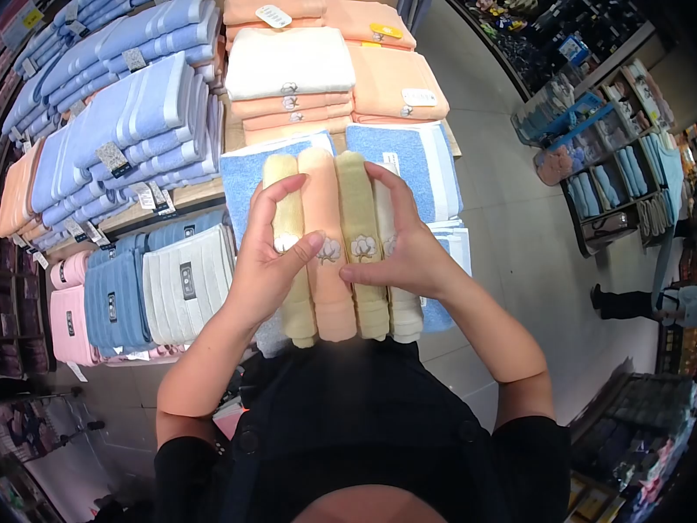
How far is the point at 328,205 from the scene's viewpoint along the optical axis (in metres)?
0.236

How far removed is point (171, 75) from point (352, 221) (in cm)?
31.5

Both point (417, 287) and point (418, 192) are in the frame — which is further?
point (418, 192)

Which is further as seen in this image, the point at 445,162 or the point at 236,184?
the point at 445,162

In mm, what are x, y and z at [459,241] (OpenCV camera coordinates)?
(189, -34, 430)

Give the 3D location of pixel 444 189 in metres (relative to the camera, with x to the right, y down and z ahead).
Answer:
(0.166, -0.123, 0.429)

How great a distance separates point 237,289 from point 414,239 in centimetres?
15.8

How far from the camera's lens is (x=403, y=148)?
411 millimetres

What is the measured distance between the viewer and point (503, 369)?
0.864 feet

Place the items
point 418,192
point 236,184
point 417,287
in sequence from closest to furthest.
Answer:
point 417,287 < point 236,184 < point 418,192

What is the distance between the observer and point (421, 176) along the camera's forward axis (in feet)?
1.355

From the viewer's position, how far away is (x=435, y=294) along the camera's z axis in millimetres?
226

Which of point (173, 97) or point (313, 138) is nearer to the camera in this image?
point (173, 97)

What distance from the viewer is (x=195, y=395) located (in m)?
0.231

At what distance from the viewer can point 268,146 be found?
0.383 m

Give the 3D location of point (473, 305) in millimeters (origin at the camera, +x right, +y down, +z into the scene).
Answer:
(116, 41, 229)

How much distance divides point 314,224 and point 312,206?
1.7 cm

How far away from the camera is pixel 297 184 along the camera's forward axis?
22.8 centimetres

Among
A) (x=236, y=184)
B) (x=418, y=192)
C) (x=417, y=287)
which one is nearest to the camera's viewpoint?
(x=417, y=287)

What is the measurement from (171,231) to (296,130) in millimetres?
302

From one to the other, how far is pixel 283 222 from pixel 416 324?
0.162m

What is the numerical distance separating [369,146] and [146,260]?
1.432 feet

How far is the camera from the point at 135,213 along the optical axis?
36.7 cm
